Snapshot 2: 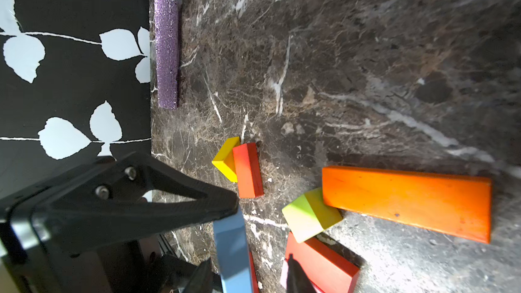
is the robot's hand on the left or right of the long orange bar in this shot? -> left
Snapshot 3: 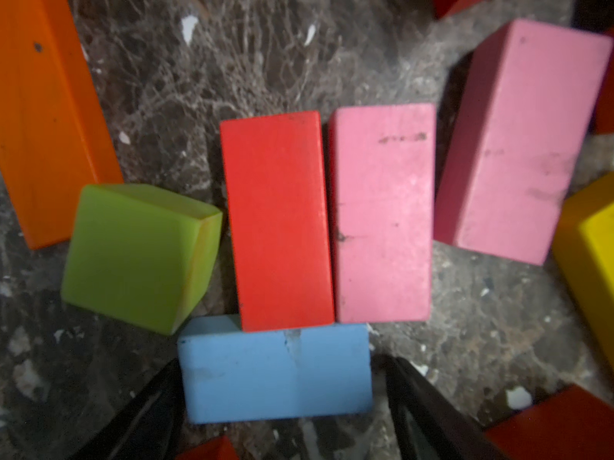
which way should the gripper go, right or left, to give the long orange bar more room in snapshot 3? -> right
